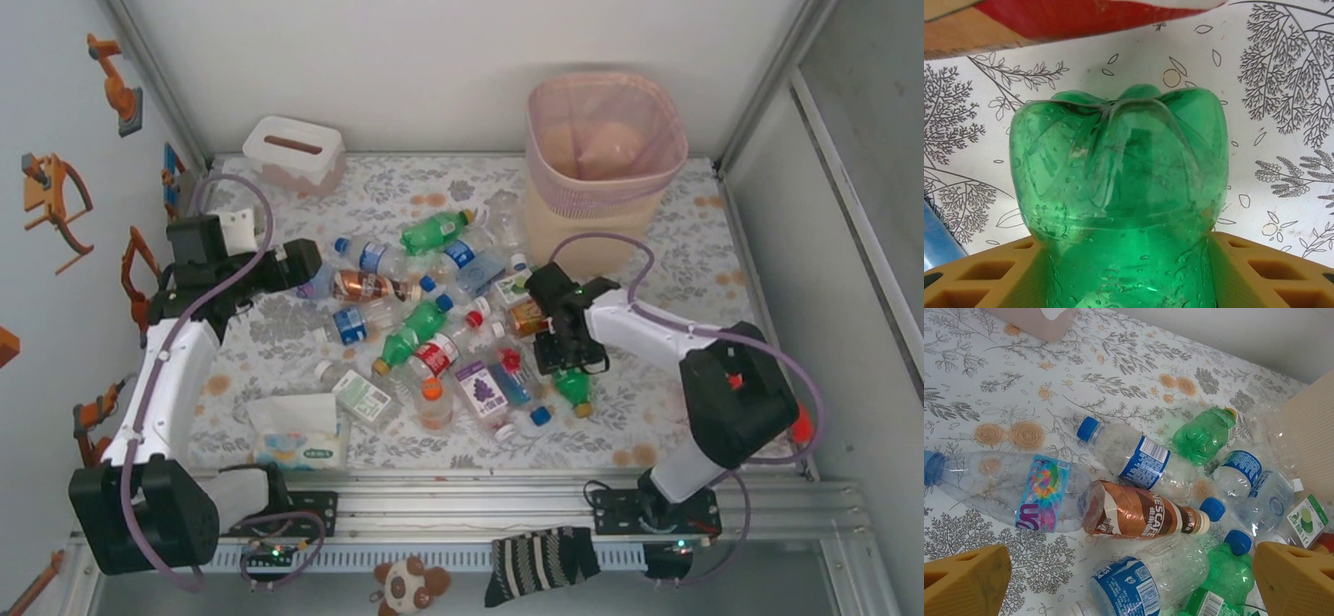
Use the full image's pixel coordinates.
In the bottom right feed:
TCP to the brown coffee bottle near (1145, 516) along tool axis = 14.4 cm.
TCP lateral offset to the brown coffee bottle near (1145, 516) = Right by 1.6 cm.
